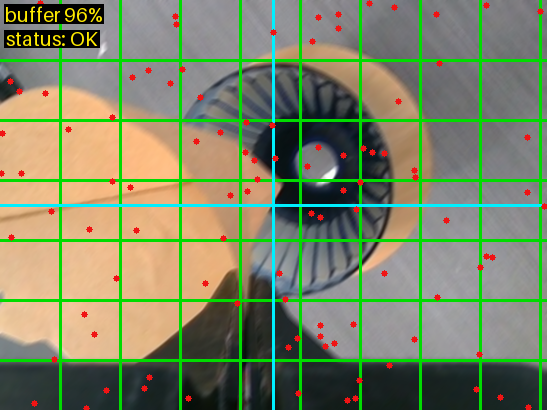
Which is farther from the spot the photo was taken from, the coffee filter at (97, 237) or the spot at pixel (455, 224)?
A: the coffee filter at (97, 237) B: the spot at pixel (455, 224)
B
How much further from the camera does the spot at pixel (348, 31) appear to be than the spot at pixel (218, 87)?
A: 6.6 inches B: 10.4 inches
A
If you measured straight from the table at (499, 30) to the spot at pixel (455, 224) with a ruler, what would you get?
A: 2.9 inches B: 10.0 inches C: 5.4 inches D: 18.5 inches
C
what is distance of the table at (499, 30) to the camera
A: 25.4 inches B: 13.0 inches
B
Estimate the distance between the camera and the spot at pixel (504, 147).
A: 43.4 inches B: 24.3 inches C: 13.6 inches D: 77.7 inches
C
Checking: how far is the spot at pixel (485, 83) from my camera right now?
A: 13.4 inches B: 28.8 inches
A
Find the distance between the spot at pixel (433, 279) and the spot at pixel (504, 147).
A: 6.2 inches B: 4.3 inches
B
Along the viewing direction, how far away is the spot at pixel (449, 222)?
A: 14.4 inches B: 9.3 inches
A
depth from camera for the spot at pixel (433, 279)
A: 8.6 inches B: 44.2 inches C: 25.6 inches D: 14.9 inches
D
